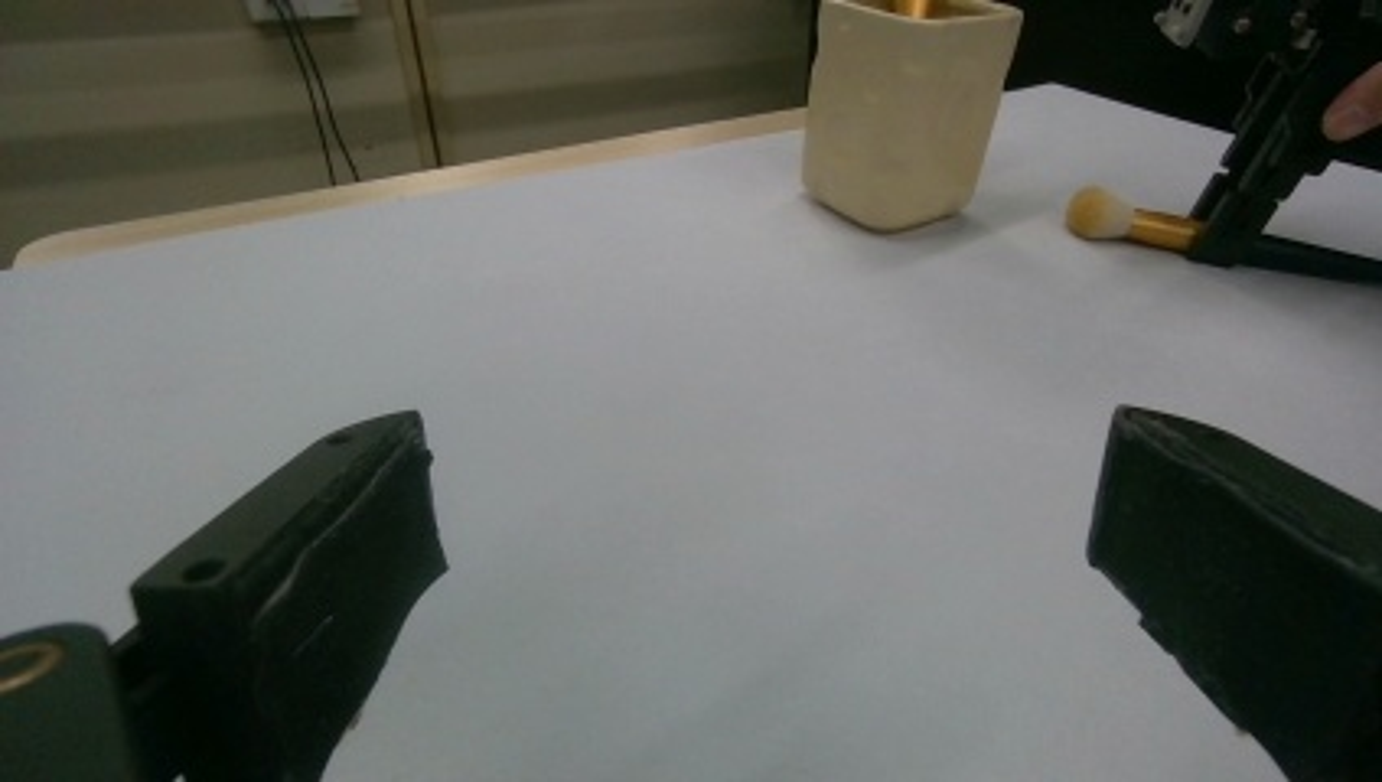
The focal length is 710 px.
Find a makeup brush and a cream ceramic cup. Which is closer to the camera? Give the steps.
Makeup brush: pixel (1100, 216), depth ≈ 39.2 cm
Cream ceramic cup: pixel (907, 73), depth ≈ 33.4 cm
Depths: 33.4 < 39.2
Closer: cream ceramic cup
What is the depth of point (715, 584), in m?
0.205
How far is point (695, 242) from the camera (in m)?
0.378
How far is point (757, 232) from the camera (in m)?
0.389
